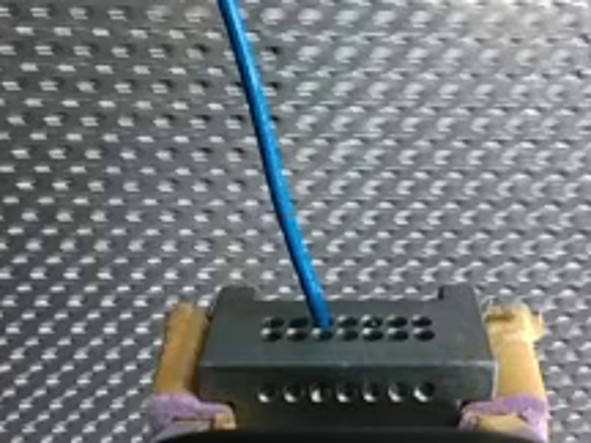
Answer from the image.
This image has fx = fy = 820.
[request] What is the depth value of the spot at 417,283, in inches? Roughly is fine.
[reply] Close to 20 inches.
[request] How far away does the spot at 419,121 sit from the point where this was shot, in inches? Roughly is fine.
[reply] 18 inches from the camera.
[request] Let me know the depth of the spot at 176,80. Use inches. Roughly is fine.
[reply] The camera is 18 inches from the spot at 176,80.
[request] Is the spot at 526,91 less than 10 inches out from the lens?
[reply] nope
